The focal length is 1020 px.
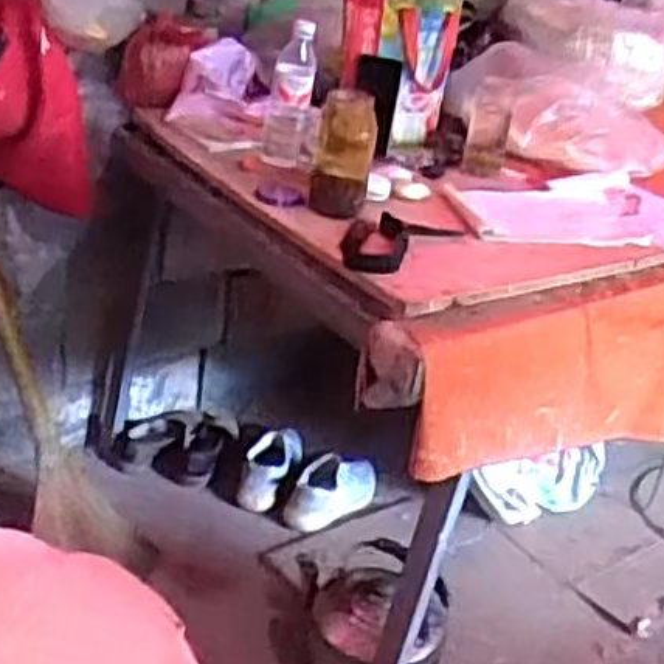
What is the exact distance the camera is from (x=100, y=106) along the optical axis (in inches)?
72.77

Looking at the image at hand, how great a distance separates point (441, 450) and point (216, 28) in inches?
38.38

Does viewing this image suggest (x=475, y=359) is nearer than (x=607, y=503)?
Yes

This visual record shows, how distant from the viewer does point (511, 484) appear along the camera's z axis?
2.30 metres

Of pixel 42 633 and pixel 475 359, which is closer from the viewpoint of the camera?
pixel 42 633

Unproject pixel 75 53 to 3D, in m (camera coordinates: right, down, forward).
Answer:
(-0.429, -0.465, 1.681)

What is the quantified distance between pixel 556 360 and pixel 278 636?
884 mm

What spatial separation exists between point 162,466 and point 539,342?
116.4 cm

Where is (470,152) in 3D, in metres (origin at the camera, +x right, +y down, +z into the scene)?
(0.261, -0.337, 1.904)

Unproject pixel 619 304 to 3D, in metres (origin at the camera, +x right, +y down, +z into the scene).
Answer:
(0.421, -0.040, 1.493)

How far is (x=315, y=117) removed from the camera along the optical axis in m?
1.72

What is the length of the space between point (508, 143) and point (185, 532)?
1041 millimetres

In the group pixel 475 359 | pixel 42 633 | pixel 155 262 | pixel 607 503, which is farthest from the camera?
pixel 607 503

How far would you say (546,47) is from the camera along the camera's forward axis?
2387 mm

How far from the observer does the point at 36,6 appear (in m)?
1.53

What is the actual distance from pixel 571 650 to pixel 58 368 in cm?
121.2

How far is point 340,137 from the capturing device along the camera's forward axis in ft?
4.84

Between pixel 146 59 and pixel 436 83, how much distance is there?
600mm

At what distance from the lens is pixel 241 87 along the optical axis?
6.151ft

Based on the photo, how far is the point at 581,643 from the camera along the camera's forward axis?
2.08m

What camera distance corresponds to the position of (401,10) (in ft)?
5.90

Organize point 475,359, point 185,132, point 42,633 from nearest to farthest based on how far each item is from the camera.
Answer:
point 42,633
point 475,359
point 185,132

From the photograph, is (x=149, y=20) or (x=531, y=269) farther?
(x=149, y=20)
